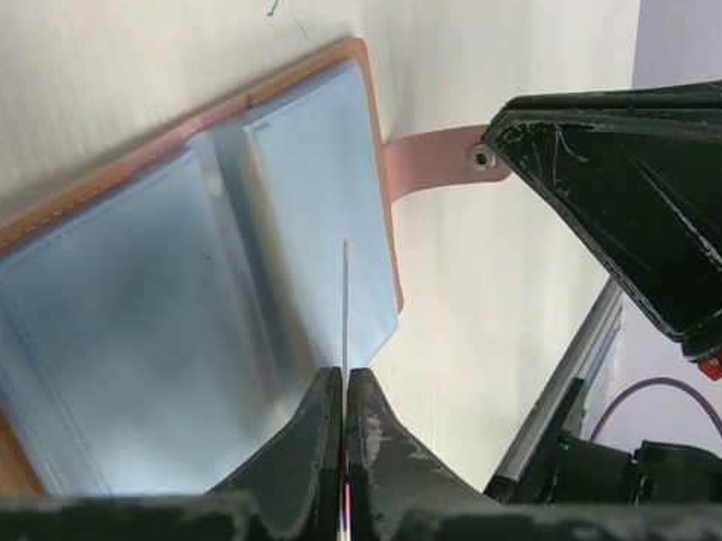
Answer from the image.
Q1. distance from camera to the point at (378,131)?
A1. 22.0 centimetres

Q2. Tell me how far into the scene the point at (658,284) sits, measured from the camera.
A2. 18.5 centimetres

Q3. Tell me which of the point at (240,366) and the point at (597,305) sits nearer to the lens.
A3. the point at (240,366)

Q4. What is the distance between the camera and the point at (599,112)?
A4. 17.2 centimetres

